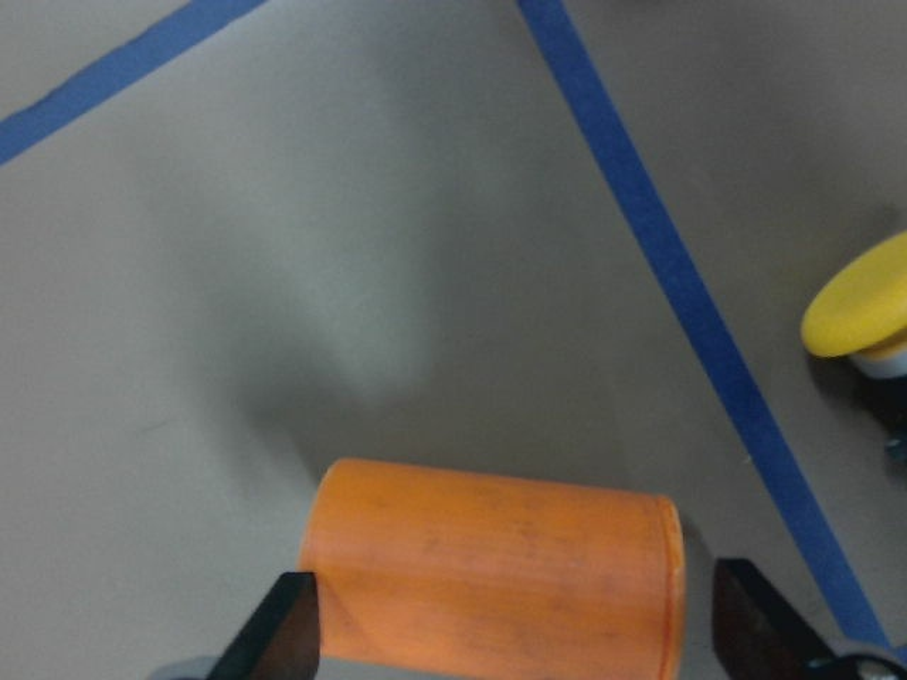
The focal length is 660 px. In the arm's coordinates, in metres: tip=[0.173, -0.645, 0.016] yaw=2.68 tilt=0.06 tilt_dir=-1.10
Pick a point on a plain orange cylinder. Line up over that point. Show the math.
Plain orange cylinder: pixel (464, 574)
Where the gripper would land: (508, 578)
Gap right in the image ≈ -0.009 m
Gap up in the image ≈ 0.010 m
Image right, in the arm's axes = (cos(yaw), sin(yaw)) = (cos(2.68), sin(2.68)) = (-0.895, 0.445)
Image up, in the arm's axes = (-sin(yaw), cos(yaw)) = (-0.445, -0.895)
Move = gap right · image right + gap up · image up = -0.009 · (-0.895, 0.445) + 0.010 · (-0.445, -0.895) = (0.004, -0.013) m
Goal = tip + move = (0.173, -0.645) + (0.004, -0.013) = (0.177, -0.658) m
Distance to move = √(0.004² + (-0.013)²) = 0.014 m
Already lined up (within 0.02 m)? 0.014 < 0.02, so yes
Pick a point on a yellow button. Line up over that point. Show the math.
Yellow button: pixel (858, 310)
Where the gripper would land: (508, 578)
Gap right in the image ≈ 0.075 m
Gap up in the image ≈ 0.064 m
Image right, in the arm's axes = (cos(yaw), sin(yaw)) = (cos(2.68), sin(2.68)) = (-0.895, 0.445)
Image up, in the arm's axes = (-sin(yaw), cos(yaw)) = (-0.445, -0.895)
Move = gap right · image right + gap up · image up = 0.075 · (-0.895, 0.445) + 0.064 · (-0.445, -0.895) = (-0.096, -0.024) m
Goal = tip + move = (0.173, -0.645) + (-0.096, -0.024) = (0.077, -0.669) m
Distance to move = √((-0.096)² + (-0.024)²) = 0.099 m
Already lined up (within 0.02 m)? 0.099 ≥ 0.02, so no
